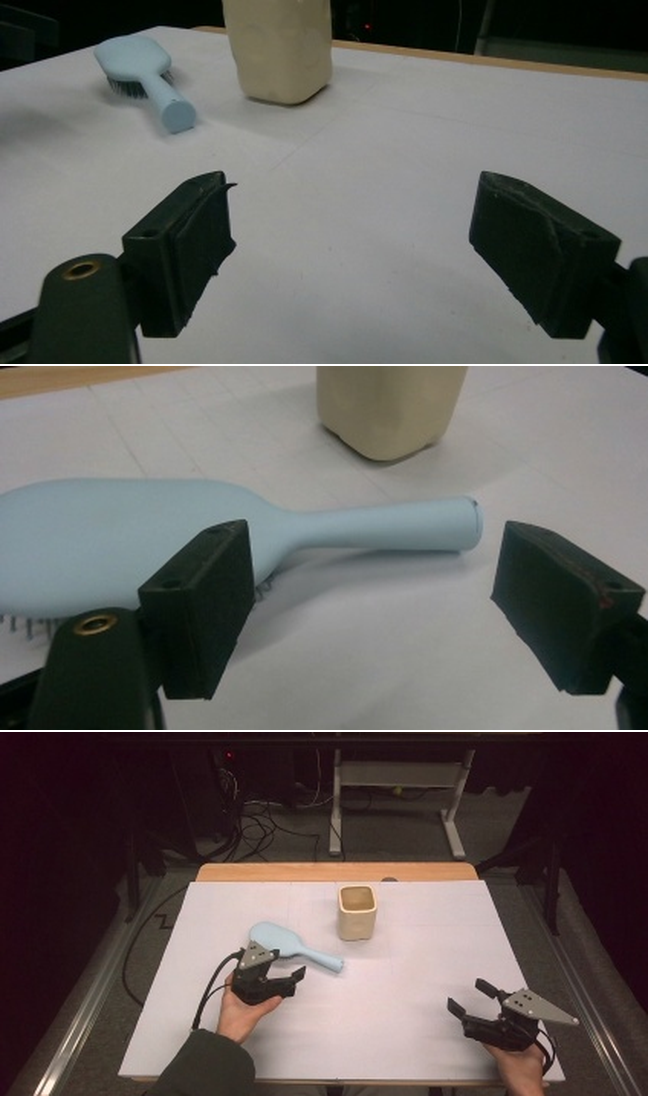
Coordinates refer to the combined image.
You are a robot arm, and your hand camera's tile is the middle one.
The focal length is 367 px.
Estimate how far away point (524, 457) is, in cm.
28.6
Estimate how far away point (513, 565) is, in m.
0.101
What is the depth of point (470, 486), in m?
0.256
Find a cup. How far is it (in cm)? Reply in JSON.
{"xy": [391, 405], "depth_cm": 21.6}
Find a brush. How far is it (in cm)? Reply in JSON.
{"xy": [168, 532], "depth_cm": 14.7}
